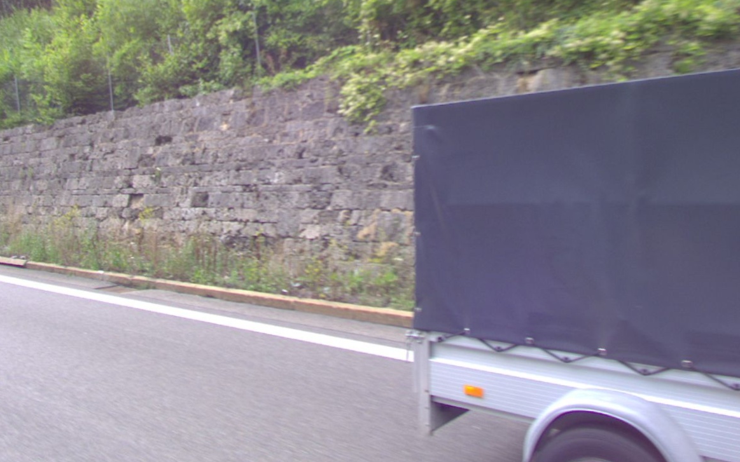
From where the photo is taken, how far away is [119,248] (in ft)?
36.8

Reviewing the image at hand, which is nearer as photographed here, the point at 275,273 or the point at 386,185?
the point at 386,185

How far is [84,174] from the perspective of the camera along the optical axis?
44.6 ft

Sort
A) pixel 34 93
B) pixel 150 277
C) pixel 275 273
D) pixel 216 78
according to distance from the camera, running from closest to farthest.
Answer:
1. pixel 275 273
2. pixel 150 277
3. pixel 216 78
4. pixel 34 93

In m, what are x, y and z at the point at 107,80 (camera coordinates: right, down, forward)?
(-6.50, -3.61, 15.07)

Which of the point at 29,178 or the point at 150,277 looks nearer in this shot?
the point at 150,277

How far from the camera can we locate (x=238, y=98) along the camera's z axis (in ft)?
35.4

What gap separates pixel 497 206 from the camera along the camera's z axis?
110 inches

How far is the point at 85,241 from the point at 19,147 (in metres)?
6.46

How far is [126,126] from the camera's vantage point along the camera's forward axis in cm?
1286

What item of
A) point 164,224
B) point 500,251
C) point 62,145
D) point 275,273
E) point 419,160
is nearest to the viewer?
point 500,251

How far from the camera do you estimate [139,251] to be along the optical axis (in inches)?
418

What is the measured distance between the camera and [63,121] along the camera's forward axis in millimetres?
14815

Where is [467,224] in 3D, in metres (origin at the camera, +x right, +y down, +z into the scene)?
(0.44, -0.03, 2.93)

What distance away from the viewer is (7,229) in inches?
520

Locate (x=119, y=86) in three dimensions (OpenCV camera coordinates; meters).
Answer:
(-6.35, -3.55, 15.50)

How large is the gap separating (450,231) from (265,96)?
26.1 feet

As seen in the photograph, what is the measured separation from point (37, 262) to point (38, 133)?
468cm

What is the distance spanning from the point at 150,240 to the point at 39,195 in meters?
6.26

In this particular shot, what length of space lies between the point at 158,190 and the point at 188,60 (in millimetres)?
2762

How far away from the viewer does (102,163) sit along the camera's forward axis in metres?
13.2

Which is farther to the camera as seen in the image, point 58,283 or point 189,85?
point 189,85

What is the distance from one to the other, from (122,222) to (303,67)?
184 inches
